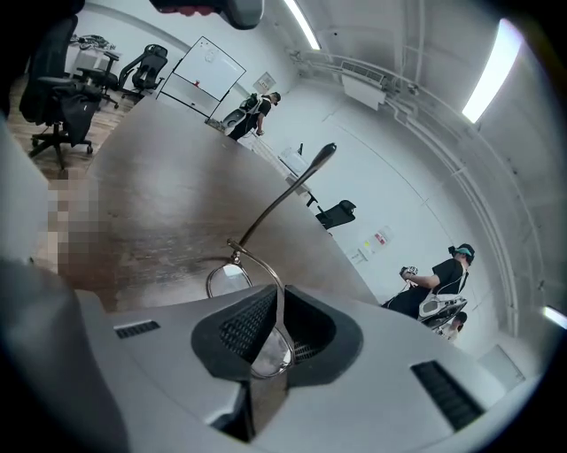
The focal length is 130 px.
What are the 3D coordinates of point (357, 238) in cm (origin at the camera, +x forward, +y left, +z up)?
(208.0, -131.3, -28.9)

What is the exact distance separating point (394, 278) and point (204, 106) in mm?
5445

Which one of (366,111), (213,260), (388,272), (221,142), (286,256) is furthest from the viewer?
(366,111)

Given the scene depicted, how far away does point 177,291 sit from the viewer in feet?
0.291

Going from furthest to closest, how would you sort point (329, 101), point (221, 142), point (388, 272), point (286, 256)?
point (329, 101), point (388, 272), point (221, 142), point (286, 256)

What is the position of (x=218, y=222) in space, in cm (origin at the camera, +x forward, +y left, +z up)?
(18.1, 8.7, -0.2)

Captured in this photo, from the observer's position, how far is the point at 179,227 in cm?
12.9

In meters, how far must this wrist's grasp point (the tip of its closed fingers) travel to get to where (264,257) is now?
0.098

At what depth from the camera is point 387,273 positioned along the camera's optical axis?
1.762 meters

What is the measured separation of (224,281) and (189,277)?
0.037 meters

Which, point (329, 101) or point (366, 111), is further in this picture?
point (329, 101)

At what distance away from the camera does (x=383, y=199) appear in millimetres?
1921

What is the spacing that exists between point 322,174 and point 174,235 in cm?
270.9

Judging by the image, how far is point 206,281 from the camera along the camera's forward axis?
115mm

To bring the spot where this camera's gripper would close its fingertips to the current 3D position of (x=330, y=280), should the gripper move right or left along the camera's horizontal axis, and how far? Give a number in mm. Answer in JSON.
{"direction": "right", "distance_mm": 135}

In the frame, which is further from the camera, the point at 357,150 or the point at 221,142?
the point at 357,150

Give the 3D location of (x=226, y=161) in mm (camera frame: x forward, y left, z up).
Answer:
(358, 156, 175)

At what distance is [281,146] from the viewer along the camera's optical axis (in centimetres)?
302.7

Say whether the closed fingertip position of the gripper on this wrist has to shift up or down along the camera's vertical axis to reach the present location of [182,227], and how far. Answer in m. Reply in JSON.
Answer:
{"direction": "up", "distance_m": 0.046}

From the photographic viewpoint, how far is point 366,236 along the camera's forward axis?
6.602ft

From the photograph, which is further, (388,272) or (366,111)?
(366,111)

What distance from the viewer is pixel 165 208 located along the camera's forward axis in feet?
0.423

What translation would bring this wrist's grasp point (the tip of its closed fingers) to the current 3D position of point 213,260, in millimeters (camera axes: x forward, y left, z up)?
(30, 66, 10)

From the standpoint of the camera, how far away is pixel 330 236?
0.666 meters

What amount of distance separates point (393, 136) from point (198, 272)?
324.2 centimetres

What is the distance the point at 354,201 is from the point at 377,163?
2.759 ft

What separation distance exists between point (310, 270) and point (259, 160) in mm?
630
